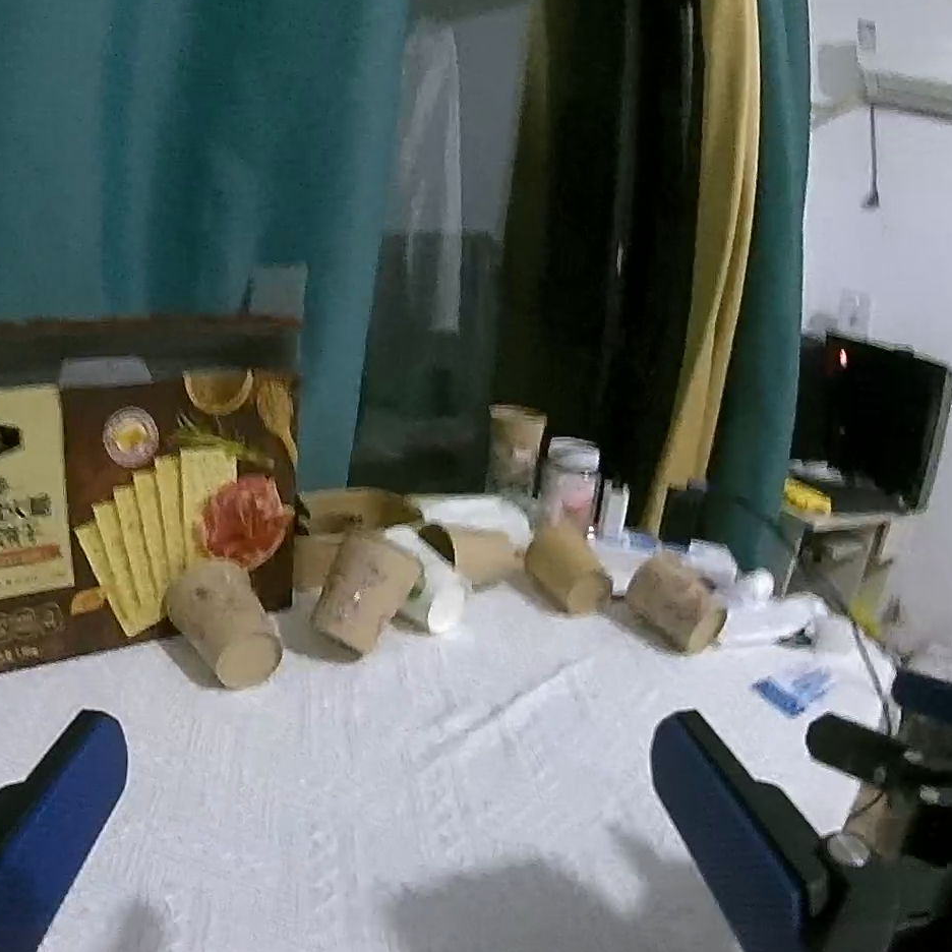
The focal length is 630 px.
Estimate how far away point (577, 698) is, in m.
0.465
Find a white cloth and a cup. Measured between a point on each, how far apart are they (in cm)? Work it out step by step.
White cloth: at (402, 902), depth ~ 28.2 cm
Cup: at (216, 609), depth ~ 45.3 cm
Gap in the image plane ~ 18.9 cm
Depth gap = 45.3 - 28.2 = 17.1 cm
Distance = sqrt(gap in the image plane**2 + depth gap**2) = sqrt(18.9**2 + 17.1**2) = 25.5 cm
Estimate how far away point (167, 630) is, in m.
0.497
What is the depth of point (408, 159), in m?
1.340
